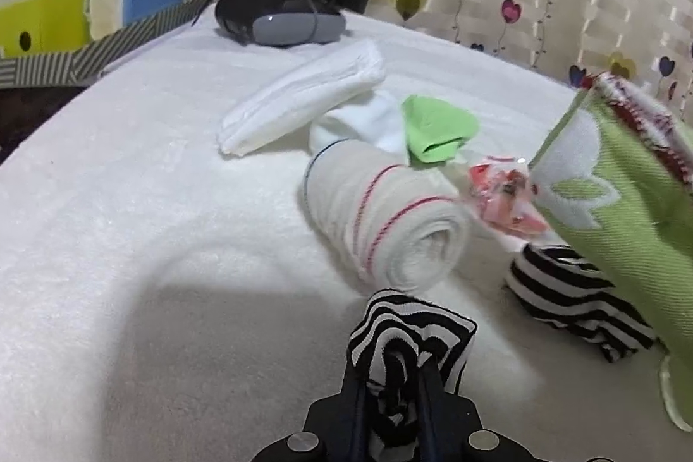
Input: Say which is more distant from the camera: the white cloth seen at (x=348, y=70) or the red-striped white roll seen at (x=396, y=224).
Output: the white cloth
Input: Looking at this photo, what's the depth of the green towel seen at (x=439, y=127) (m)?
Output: 0.247 m
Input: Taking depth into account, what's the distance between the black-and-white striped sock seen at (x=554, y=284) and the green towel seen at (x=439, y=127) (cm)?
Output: 13.8 cm
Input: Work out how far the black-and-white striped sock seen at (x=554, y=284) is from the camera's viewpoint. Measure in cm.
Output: 16.0 cm
